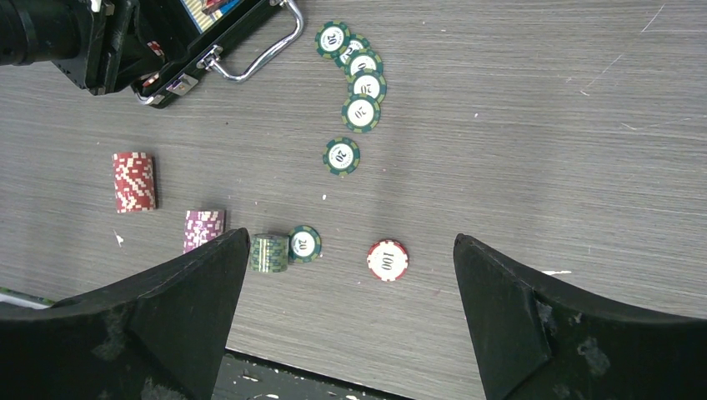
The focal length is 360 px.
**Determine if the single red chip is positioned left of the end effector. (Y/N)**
N

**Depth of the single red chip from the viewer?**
It's roughly 361 millimetres from the lens.

